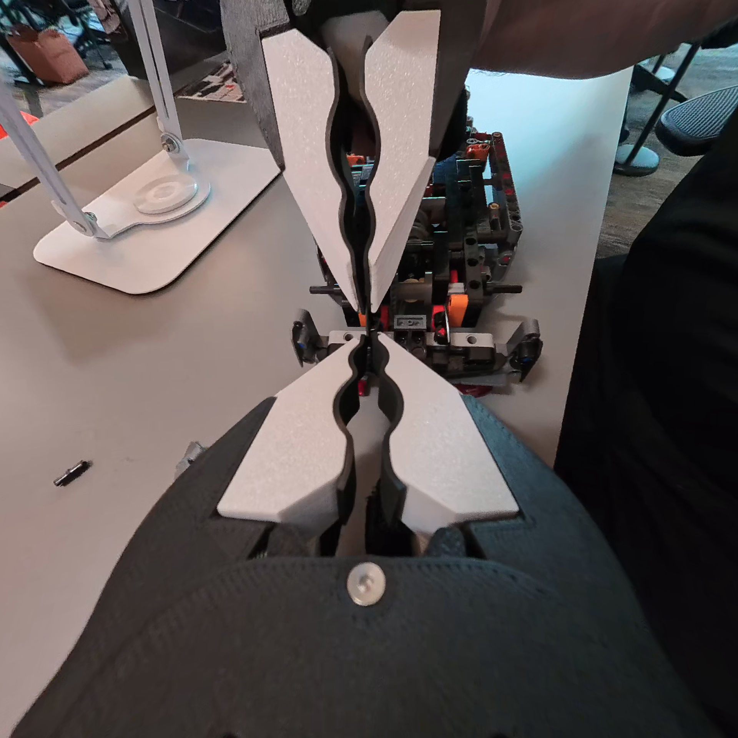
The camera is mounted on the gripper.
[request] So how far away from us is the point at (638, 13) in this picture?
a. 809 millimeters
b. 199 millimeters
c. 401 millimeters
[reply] b. 199 millimeters
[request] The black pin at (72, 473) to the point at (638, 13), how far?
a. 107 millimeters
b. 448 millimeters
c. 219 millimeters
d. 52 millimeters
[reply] b. 448 millimeters
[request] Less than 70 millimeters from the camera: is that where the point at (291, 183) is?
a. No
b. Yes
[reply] a. No
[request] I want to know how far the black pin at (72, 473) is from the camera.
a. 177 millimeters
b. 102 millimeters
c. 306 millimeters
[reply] a. 177 millimeters
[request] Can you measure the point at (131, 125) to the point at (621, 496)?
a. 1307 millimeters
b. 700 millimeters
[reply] b. 700 millimeters
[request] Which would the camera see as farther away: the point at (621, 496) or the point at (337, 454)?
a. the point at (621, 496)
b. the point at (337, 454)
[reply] a. the point at (621, 496)
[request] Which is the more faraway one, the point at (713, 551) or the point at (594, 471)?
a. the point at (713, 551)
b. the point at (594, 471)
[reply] b. the point at (594, 471)
